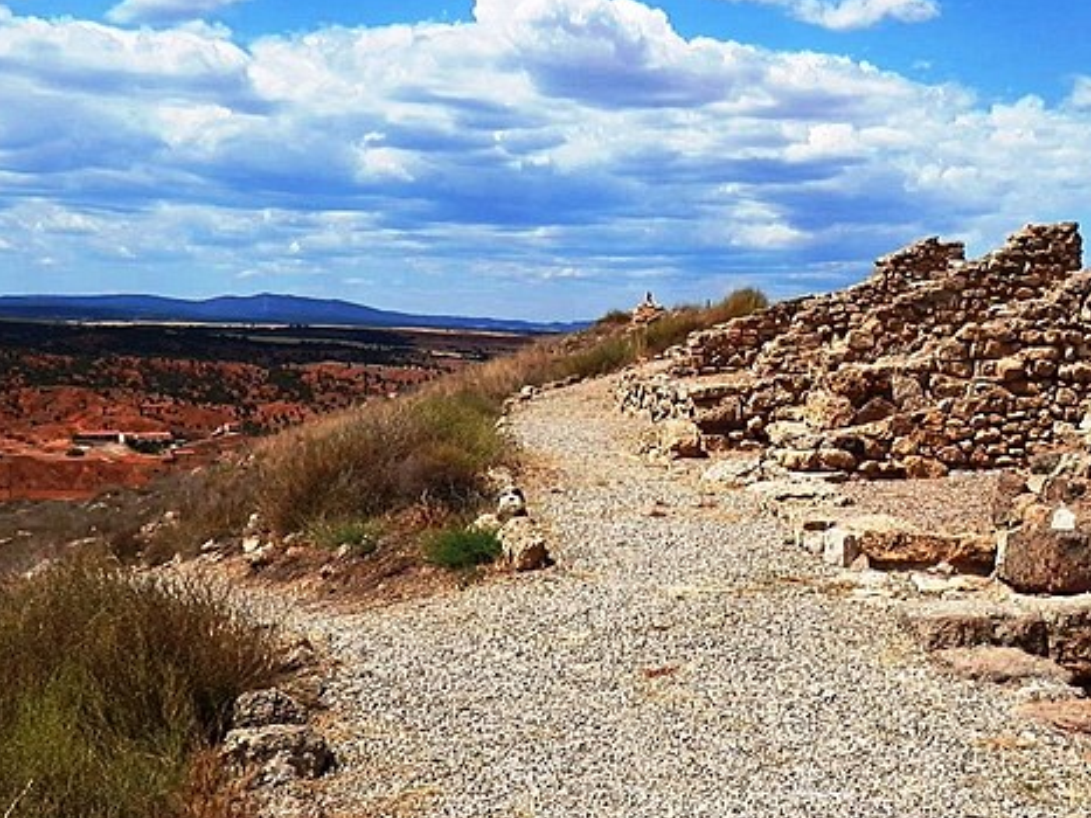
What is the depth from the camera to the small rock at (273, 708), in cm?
696.1
